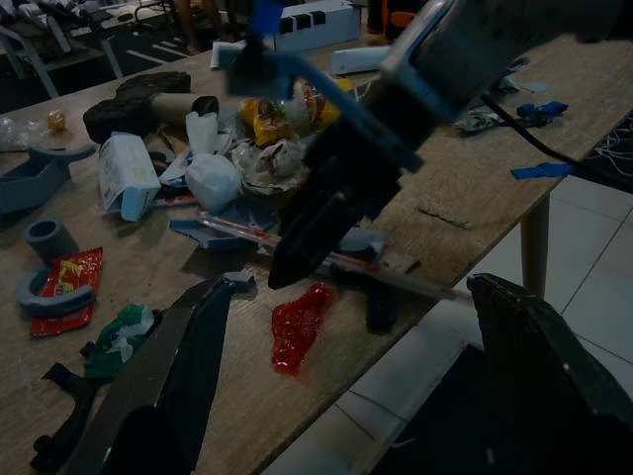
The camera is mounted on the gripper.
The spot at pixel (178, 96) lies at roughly four hundred seventy-four millimetres from the camera.
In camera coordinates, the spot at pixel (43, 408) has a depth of two hundred thirty millimetres.
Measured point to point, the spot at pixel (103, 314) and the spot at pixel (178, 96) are two hundred ninety millimetres apart.
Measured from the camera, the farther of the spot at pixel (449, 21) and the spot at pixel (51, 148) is the spot at pixel (51, 148).
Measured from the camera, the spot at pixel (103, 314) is two hundred eighty-three millimetres away.
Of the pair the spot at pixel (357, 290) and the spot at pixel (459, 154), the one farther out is the spot at pixel (459, 154).
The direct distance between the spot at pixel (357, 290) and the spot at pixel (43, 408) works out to two hundred five millimetres.
